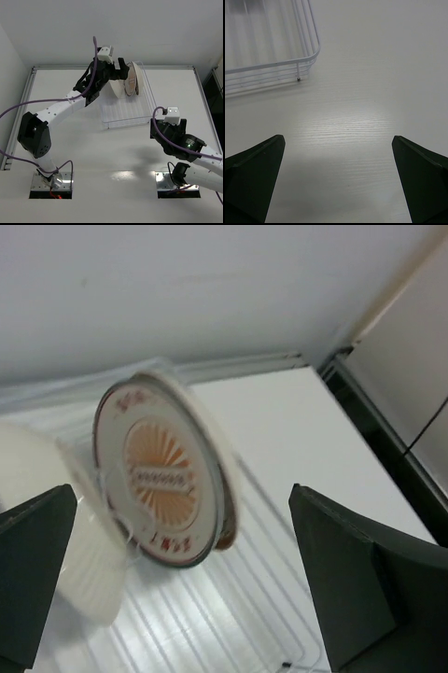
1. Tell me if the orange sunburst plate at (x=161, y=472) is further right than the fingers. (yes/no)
No.
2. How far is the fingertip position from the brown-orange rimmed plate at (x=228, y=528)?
0.193 meters.
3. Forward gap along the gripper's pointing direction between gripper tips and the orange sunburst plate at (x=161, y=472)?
0.146 meters.
